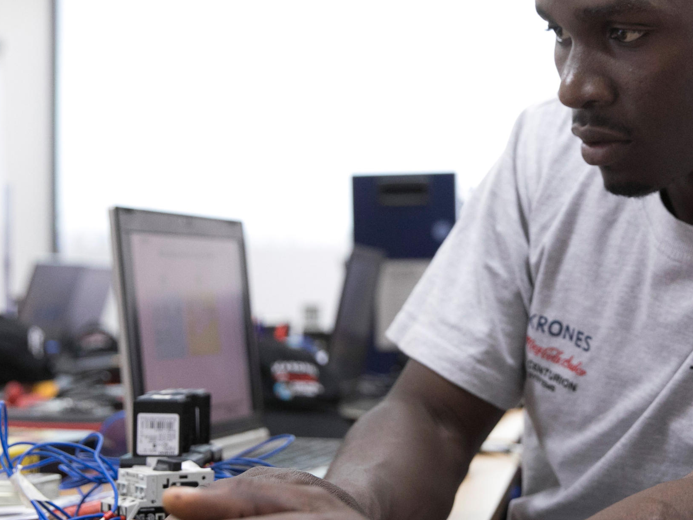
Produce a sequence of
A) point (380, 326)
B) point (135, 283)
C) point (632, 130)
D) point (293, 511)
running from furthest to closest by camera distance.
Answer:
point (380, 326)
point (135, 283)
point (632, 130)
point (293, 511)

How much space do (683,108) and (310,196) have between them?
167 inches

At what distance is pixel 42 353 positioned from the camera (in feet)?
9.62

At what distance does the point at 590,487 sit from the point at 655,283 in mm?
229

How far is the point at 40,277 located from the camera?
3.86 metres

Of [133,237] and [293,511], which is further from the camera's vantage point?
[133,237]

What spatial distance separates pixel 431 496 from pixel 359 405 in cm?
117

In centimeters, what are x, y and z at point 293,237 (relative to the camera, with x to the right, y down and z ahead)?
(-23, -10, 538)

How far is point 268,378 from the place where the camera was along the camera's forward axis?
8.04 ft

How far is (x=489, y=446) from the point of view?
6.86 ft

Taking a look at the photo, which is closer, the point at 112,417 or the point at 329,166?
the point at 112,417

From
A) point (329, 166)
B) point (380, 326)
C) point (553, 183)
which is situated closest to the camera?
point (553, 183)

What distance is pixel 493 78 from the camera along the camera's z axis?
204 inches

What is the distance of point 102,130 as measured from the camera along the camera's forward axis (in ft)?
18.3

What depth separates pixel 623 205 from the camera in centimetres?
134

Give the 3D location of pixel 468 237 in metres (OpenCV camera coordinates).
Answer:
(0.15, -0.03, 1.44)

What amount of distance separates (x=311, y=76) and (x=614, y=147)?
424cm

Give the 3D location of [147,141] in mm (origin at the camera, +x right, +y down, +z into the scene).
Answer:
(-882, -530, 5522)

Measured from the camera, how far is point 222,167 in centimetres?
545

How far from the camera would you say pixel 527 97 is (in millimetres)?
5096

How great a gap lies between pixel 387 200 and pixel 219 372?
4.04 feet

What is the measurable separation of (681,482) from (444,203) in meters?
2.14

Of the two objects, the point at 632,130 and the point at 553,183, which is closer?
the point at 632,130
